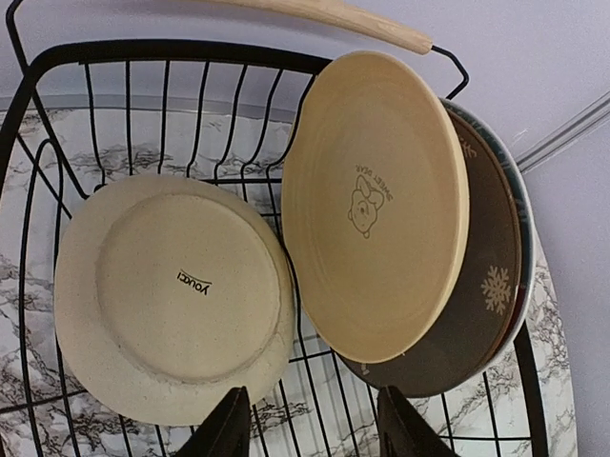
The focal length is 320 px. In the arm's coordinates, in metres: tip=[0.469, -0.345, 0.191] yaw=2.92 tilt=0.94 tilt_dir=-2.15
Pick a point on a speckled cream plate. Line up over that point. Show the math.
Speckled cream plate: pixel (174, 309)
Going straight down, the gripper lands at: (221, 383)
Offset right in the image ≈ -0.044 m
Offset up in the image ≈ 0.049 m
Image right, in the arm's axes = (cos(yaw), sin(yaw)) = (cos(2.92), sin(2.92)) = (-0.976, 0.220)
Image up, in the arm's axes = (-sin(yaw), cos(yaw)) = (-0.220, -0.976)
Move = offset right * image right + offset up * image up = -0.044 * (-0.976, 0.220) + 0.049 * (-0.220, -0.976) = (0.032, -0.058) m
Goal = tip + move = (0.469, -0.345) + (0.032, -0.058) = (0.501, -0.403) m
Distance to move = sqrt(0.032^2 + (-0.058)^2) = 0.066 m
Lined up already (within 0.02 m)? 0.066 >= 0.02, so no
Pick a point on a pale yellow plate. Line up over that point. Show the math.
Pale yellow plate: pixel (376, 188)
Going straight down, the gripper lands at: (221, 383)
Offset right in the image ≈ 0.060 m
Offset up in the image ≈ 0.116 m
Image right, in the arm's axes = (cos(yaw), sin(yaw)) = (cos(2.92), sin(2.92)) = (-0.976, 0.220)
Image up, in the arm's axes = (-sin(yaw), cos(yaw)) = (-0.220, -0.976)
Move = offset right * image right + offset up * image up = 0.060 * (-0.976, 0.220) + 0.116 * (-0.220, -0.976) = (-0.084, -0.100) m
Goal = tip + move = (0.469, -0.345) + (-0.084, -0.100) = (0.385, -0.445) m
Distance to move = sqrt((-0.084)^2 + (-0.100)^2) = 0.131 m
Lined up already (within 0.02 m)? 0.131 >= 0.02, so no
